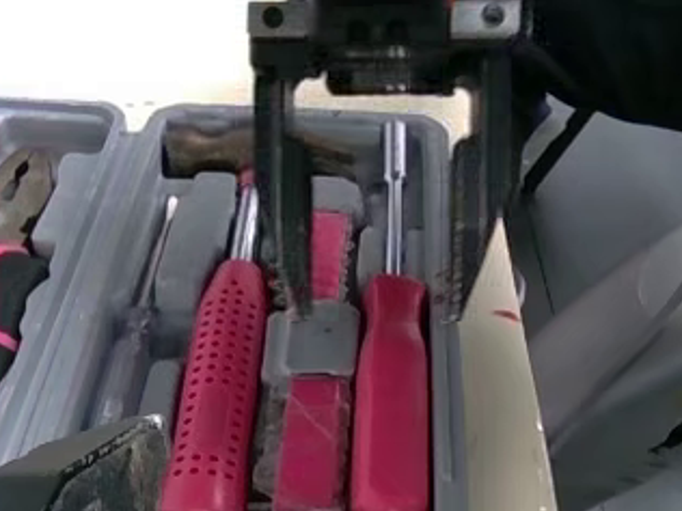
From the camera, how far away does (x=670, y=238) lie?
42.1 centimetres

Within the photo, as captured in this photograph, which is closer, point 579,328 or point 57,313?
point 57,313

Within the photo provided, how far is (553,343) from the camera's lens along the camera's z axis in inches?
18.29

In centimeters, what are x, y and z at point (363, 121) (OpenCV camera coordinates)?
(1.0, -5.1, 34.0)

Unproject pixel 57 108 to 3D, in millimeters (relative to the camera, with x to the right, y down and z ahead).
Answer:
(-110, -56, 345)

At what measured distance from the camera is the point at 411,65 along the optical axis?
0.743 feet

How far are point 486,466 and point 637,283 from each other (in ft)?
0.69

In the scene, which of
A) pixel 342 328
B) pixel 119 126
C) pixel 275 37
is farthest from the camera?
pixel 119 126

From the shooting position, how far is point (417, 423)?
0.23 metres

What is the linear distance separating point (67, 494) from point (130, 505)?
0.02 metres

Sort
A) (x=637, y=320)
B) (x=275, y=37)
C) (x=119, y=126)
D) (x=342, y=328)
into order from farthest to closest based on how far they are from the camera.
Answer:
(x=637, y=320)
(x=119, y=126)
(x=342, y=328)
(x=275, y=37)

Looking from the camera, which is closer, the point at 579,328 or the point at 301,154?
the point at 301,154

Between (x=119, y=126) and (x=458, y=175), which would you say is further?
(x=119, y=126)

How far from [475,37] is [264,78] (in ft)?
0.19

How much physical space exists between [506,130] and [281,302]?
0.09 metres

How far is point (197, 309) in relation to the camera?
0.893 feet

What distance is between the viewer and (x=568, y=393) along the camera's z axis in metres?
0.44

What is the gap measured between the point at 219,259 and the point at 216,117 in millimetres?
74

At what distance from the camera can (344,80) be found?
24.0cm

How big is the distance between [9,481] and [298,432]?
162 millimetres

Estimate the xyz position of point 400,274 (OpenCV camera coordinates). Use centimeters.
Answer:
(2.0, 0.7, 28.3)

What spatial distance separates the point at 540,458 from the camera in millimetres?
250

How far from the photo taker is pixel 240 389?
244 mm
